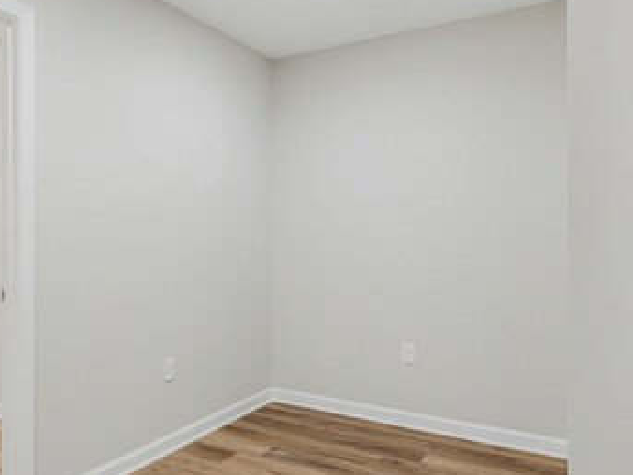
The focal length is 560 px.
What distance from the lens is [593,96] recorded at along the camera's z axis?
145 centimetres

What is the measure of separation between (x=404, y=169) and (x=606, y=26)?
226 centimetres

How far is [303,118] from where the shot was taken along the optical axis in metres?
4.00

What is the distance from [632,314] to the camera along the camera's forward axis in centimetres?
144

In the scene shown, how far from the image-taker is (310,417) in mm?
3785

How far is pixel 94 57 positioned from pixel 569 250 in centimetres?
218

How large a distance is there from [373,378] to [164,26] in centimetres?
254

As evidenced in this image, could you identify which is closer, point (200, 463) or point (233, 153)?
point (200, 463)

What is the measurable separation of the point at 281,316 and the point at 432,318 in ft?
3.50

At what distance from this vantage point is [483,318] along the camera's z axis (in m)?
3.50

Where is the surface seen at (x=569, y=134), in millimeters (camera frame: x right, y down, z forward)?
(583, -242, 1454)

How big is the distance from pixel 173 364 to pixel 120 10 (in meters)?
1.93

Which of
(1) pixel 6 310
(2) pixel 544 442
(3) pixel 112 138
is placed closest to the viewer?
(1) pixel 6 310

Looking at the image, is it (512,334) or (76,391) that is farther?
(512,334)

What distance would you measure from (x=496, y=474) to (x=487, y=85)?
214 centimetres

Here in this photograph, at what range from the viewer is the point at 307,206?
4.00 metres

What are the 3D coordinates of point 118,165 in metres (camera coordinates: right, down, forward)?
(-1.01, -0.36, 2.71)

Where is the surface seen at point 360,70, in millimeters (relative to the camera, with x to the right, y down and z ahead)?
(263, -1096, 3806)

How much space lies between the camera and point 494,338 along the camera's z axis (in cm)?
348

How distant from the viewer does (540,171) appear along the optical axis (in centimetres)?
336

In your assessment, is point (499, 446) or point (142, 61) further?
point (499, 446)

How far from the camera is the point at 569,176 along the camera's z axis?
151cm

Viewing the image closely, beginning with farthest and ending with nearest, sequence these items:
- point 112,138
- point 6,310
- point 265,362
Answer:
point 265,362
point 112,138
point 6,310
